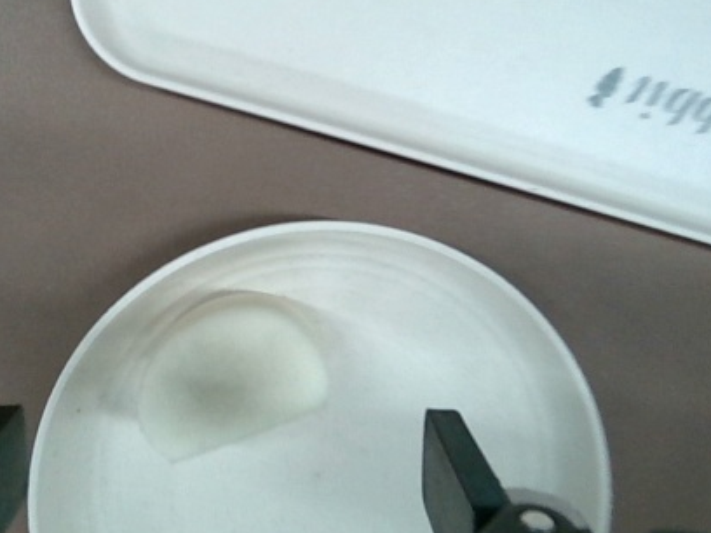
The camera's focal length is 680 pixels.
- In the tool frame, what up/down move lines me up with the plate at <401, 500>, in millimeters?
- Move 57 mm down.
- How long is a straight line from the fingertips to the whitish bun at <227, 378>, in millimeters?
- Roughly 64 mm.
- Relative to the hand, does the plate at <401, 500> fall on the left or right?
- Right, I think.
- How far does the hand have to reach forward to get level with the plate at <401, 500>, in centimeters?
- Approx. 7.8 cm.
